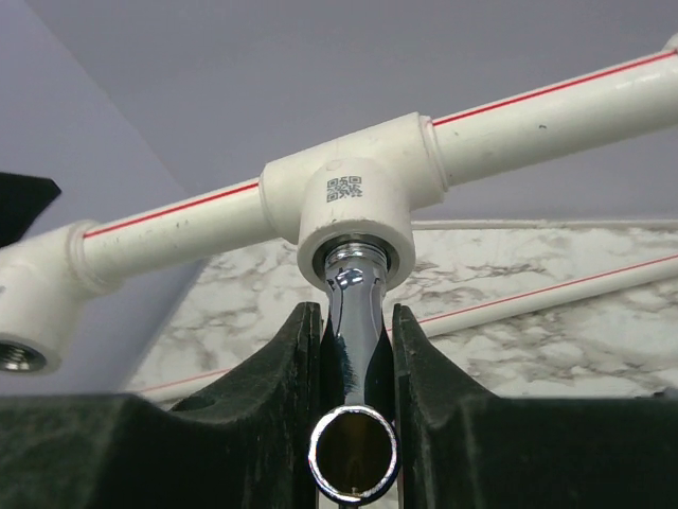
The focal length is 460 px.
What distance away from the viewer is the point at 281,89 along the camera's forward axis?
617 millimetres

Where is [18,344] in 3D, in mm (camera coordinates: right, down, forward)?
(-120, 34, 182)

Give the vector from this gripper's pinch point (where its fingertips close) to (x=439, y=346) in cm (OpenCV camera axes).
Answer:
(11.4, 9.1, 39.8)

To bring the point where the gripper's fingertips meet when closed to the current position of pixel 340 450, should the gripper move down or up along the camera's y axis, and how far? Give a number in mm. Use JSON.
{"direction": "down", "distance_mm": 23}

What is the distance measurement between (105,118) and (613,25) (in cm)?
71.5

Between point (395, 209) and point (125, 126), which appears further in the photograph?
point (125, 126)

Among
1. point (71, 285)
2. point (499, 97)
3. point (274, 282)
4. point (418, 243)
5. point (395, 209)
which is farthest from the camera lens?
point (274, 282)

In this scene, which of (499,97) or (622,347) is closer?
(622,347)

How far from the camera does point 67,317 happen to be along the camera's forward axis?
19.2 cm

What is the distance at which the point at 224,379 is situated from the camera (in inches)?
3.55

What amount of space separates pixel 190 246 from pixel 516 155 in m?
0.124

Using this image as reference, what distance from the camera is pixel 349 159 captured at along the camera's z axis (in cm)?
15.3

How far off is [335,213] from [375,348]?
0.042 metres

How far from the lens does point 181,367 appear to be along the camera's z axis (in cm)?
69.7

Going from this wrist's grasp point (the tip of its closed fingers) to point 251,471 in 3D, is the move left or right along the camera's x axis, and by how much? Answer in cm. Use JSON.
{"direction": "left", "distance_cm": 1.9}

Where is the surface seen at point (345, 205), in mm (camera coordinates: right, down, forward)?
(2, -15, 136)

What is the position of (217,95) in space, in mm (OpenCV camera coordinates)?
(-171, -226, 670)

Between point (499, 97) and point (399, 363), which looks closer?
point (399, 363)

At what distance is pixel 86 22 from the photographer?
649mm

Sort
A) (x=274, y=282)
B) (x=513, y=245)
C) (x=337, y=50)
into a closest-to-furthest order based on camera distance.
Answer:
1. (x=337, y=50)
2. (x=513, y=245)
3. (x=274, y=282)

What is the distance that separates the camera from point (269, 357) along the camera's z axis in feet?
0.329

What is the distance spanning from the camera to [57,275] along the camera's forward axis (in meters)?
0.187

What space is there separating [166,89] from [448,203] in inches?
17.57

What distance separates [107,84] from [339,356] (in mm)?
768

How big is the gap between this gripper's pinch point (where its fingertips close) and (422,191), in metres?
0.046

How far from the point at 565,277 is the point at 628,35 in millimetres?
270

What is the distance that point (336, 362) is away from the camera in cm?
11.6
